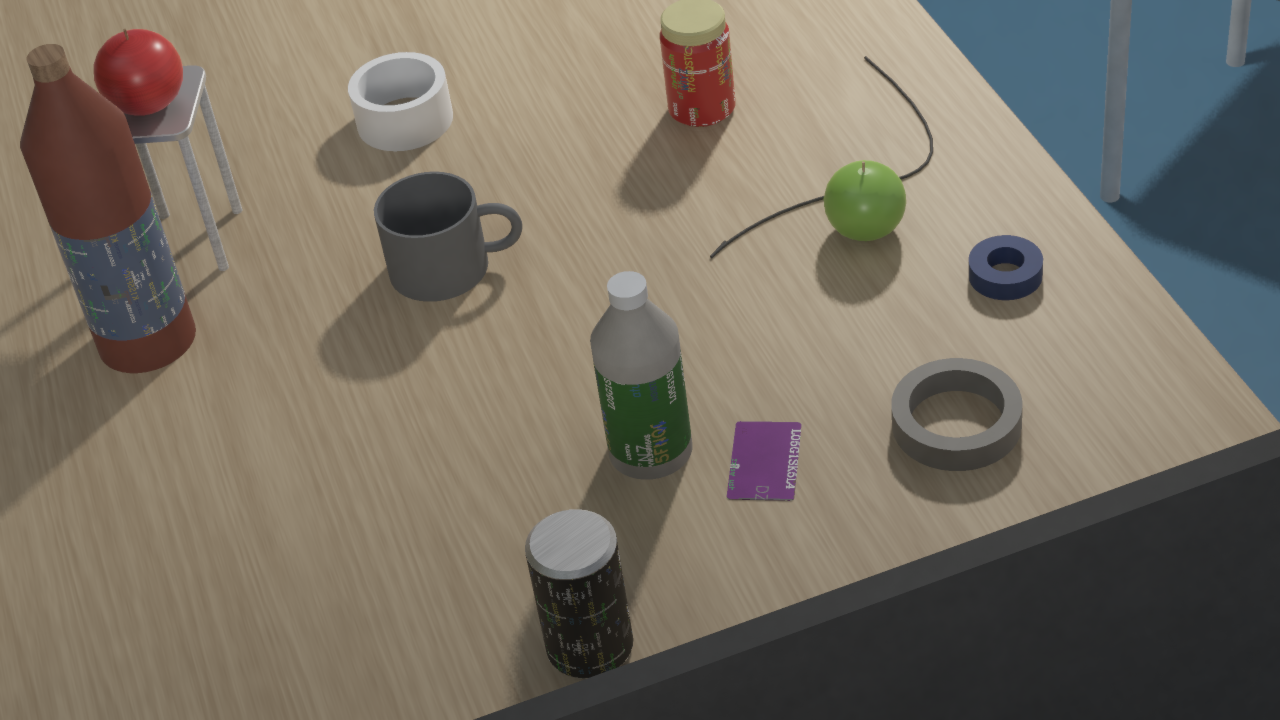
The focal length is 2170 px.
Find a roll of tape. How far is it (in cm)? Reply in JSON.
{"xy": [1008, 280], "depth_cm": 184.7}
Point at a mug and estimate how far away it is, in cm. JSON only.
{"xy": [445, 251], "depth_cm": 189.7}
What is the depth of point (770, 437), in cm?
176.8
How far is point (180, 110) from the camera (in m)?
1.902
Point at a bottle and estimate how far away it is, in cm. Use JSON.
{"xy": [104, 219], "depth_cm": 178.7}
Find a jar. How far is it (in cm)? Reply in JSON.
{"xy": [697, 62], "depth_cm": 201.4}
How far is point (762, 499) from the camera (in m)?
1.720
